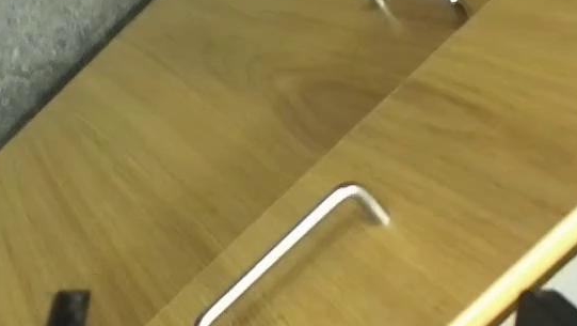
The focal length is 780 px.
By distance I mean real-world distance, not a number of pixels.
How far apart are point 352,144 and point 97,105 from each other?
0.464m

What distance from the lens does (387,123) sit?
431 mm

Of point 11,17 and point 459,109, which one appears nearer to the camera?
point 459,109

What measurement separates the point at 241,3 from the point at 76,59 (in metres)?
0.384

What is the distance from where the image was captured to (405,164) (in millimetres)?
400

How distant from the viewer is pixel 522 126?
371 millimetres

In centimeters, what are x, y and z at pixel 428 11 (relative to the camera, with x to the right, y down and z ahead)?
(8.7, -9.7, 54.1)

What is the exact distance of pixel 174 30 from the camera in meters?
0.839

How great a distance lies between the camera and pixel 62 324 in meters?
0.134

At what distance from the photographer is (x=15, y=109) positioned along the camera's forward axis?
1.050 meters

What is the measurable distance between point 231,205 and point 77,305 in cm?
38.4

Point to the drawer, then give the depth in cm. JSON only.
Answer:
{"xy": [458, 177], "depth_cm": 37.2}

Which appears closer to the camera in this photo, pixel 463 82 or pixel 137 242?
pixel 463 82

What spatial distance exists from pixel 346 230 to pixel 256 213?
0.399 ft

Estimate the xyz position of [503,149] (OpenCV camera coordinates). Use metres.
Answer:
(0.092, -0.005, 0.367)

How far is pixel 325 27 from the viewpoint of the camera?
62.3cm

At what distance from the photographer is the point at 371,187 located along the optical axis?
402mm

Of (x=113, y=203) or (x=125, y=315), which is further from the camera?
(x=113, y=203)
